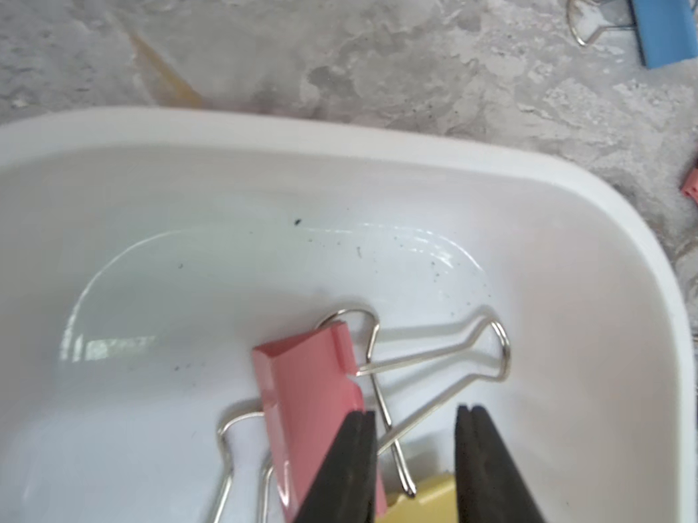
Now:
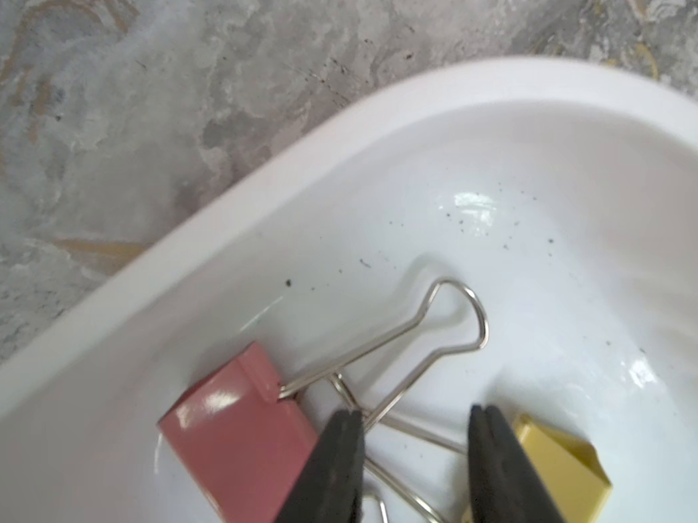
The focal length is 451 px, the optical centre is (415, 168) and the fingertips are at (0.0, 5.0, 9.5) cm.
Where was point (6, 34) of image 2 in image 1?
out of view
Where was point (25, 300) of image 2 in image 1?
[59, 53]
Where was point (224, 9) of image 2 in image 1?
[388, 12]
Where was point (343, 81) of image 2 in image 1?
[426, 122]
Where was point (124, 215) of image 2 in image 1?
[208, 68]
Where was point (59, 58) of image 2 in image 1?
out of view
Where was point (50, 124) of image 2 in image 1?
out of view
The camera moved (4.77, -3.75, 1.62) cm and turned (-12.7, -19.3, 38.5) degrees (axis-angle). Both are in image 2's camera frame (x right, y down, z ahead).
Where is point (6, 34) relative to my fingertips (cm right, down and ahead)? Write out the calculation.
Match in image 1: out of view, so can't triangulate
Depth ≈ 11.8 cm
Right of the camera ≈ -10.7 cm
Down from the camera ≈ -3.3 cm
From the fingertips = (right, down, depth) − fingertips = (-10.7, -3.3, 11.8) − (0.0, 5.0, 9.5) = (-10.7, -8.3, 2.3) cm
Between the fingers? no
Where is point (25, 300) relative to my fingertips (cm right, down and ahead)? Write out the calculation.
Match in image 1: (59, 53)
Lens distortion: small
With the camera's turn undone = (59, 53) rotated by (12.7, 19.3, -38.5) degrees = (223, 148)
Shift in x = 223 − 25 = 198 px
Pixels from centre = 223 − 415 = -192 px
Depth = (focal length × move right − pixels from centre × move ahead) / shift = (451 × 4.77 − (-192) × 1.62) / 198 = (2151.27 − (-311.04)) / 198 = 2462.31 / 198 = 12.4 cm
Right of the camera ≈ -10.8 cm
Down from the camera ≈ 3.4 cm
From the fingertips = (right, down, depth) − fingertips = (-10.8, 3.4, 12.4) − (0.0, 5.0, 9.5) = (-10.8, -1.6, 2.9) cm
Between the fingers? no
